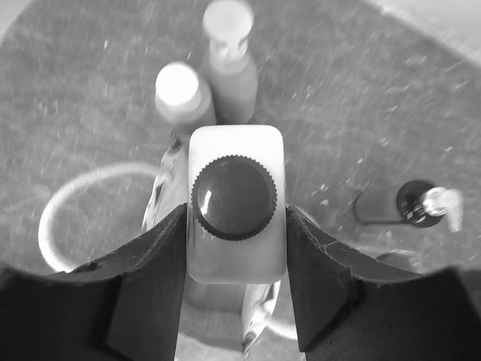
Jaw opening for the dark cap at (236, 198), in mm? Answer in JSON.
{"estimate_mm": 36}
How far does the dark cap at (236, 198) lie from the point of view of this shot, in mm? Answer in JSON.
{"estimate_mm": 125}
